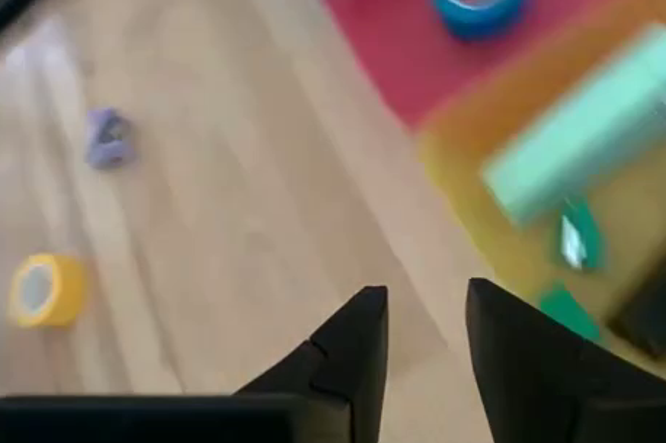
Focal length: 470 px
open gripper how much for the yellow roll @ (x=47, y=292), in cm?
Looks like 6 cm.
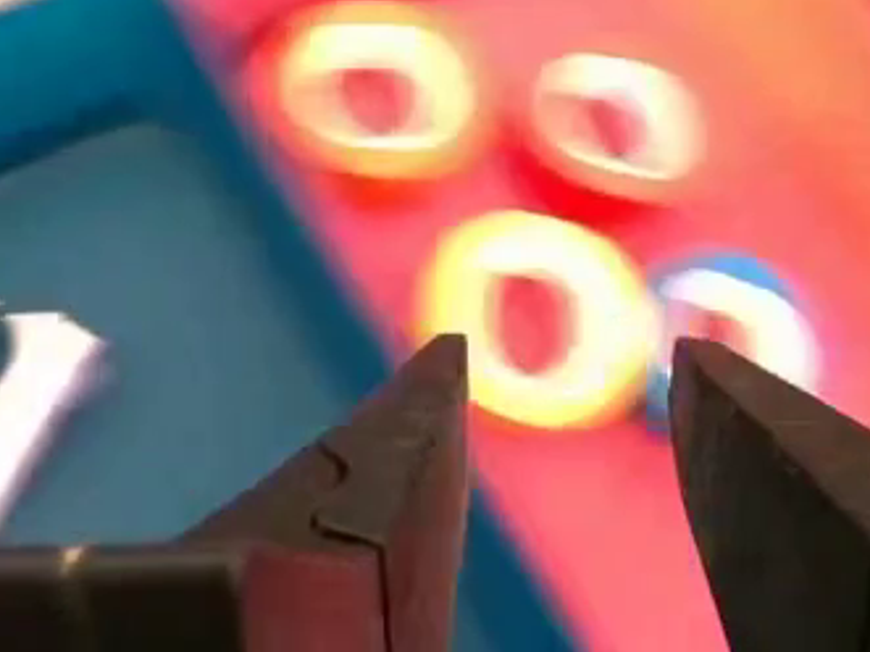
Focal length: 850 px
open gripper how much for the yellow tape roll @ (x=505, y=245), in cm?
Looks like 7 cm.
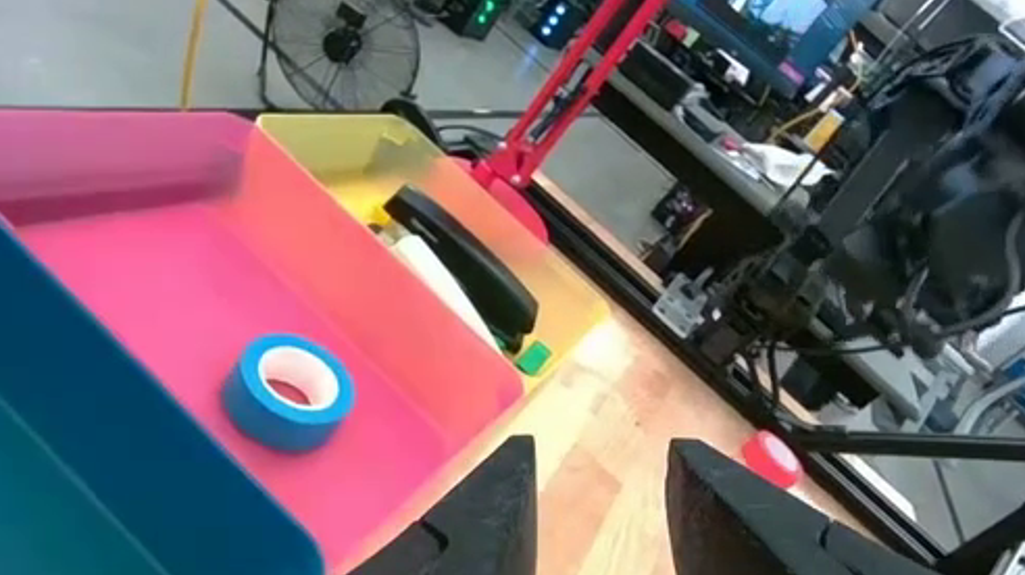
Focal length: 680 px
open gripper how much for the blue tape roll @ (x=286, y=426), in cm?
Looks like 6 cm.
